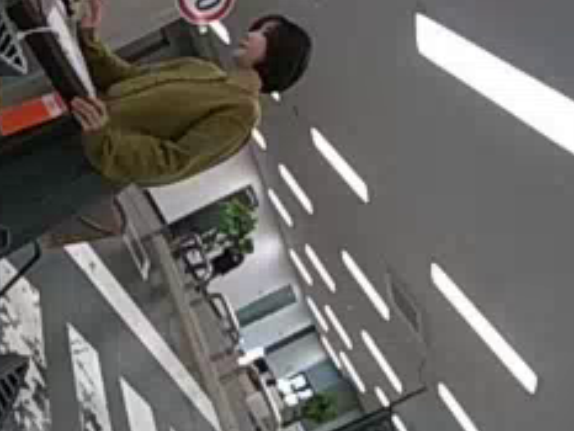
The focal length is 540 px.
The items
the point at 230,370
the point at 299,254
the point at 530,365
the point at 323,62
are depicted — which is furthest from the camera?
the point at 299,254

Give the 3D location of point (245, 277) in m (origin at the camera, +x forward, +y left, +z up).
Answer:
(8.886, 0.722, -1.022)

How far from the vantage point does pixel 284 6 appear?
586.8 centimetres

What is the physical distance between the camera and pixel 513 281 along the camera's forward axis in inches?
159.93

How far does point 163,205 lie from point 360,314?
341.4cm

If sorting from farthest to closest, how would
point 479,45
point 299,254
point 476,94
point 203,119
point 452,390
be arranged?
point 299,254 → point 452,390 → point 476,94 → point 479,45 → point 203,119

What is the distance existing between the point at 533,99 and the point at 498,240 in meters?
1.45

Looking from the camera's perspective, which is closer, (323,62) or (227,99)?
(227,99)

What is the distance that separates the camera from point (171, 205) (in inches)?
323.58

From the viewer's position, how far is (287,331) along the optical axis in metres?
9.14

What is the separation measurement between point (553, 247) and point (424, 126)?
1.30m

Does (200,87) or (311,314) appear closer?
(200,87)

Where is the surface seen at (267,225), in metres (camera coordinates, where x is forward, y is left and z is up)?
(8.983, 0.360, -0.164)

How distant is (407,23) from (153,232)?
215.82 inches

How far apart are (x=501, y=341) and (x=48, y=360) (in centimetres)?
358.1

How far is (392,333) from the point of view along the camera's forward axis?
7564mm

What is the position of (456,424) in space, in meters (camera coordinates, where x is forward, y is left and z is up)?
(6.961, -2.076, -2.606)

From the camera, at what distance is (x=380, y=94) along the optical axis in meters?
4.70

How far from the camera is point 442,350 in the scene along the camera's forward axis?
626.3 cm

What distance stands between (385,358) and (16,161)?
7.51 metres

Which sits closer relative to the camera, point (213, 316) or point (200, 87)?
point (200, 87)

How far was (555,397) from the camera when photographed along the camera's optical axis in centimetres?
428.0

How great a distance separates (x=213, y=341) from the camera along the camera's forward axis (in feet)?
26.71
